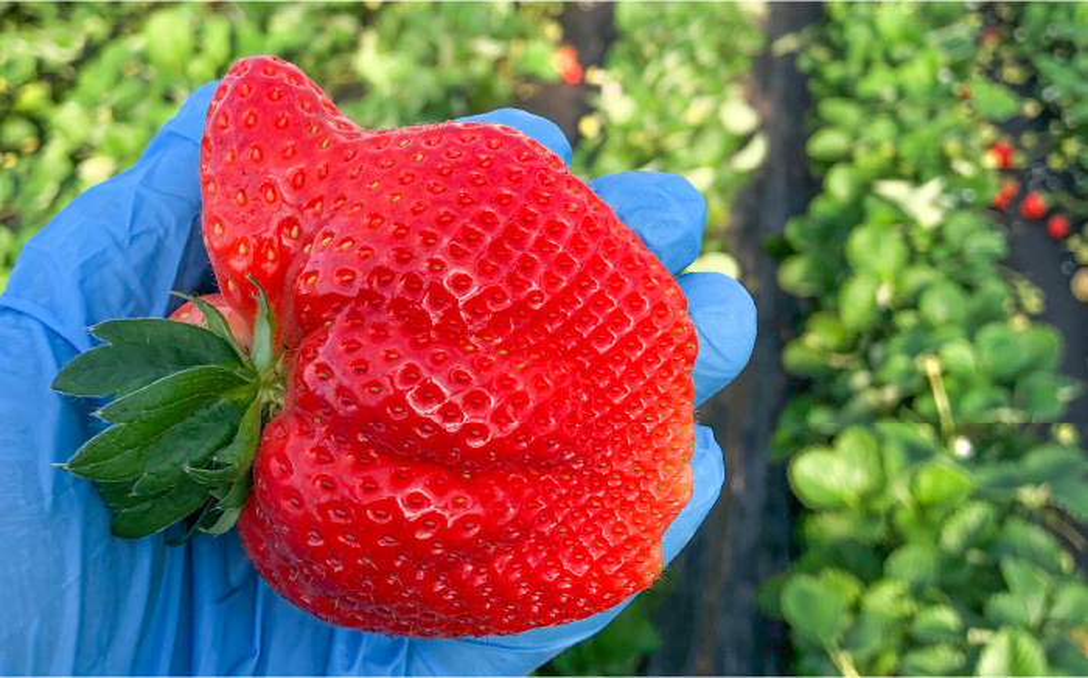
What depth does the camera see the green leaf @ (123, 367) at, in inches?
6.8 inches

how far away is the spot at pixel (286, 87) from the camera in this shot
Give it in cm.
19.2 centimeters

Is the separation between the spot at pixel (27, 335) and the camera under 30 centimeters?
Yep

